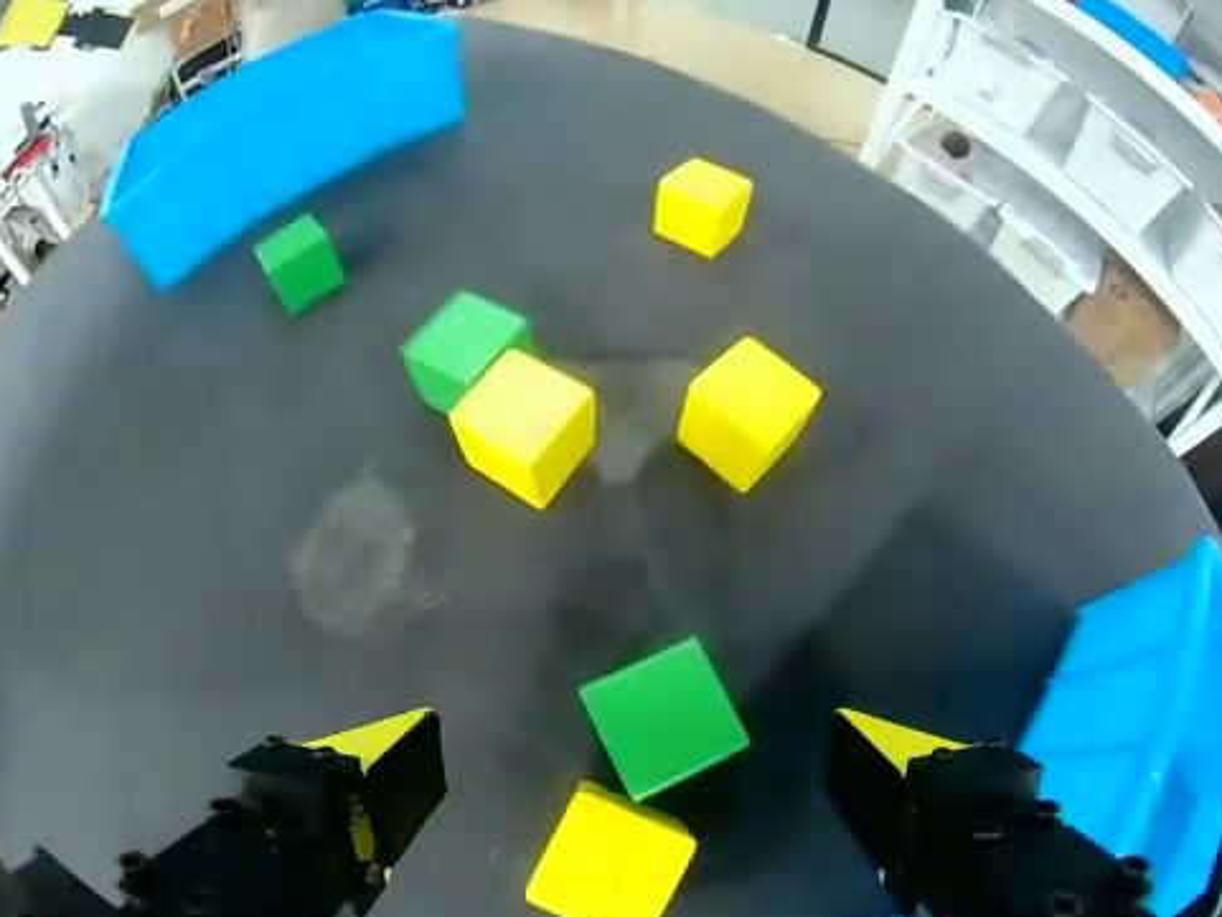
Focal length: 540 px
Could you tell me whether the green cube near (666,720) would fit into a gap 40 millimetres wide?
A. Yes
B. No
A
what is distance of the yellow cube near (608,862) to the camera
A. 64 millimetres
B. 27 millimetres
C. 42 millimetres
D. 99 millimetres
D
